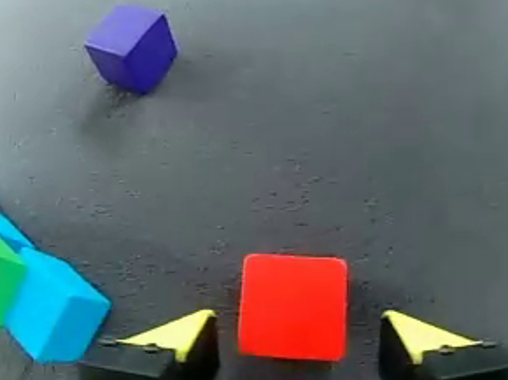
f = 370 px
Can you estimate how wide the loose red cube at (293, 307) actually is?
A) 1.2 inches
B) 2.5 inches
A)
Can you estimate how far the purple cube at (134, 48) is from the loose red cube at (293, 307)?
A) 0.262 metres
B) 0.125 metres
B)
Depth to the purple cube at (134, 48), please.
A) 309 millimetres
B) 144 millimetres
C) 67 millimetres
B)
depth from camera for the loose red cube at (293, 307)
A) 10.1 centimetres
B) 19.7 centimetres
A)
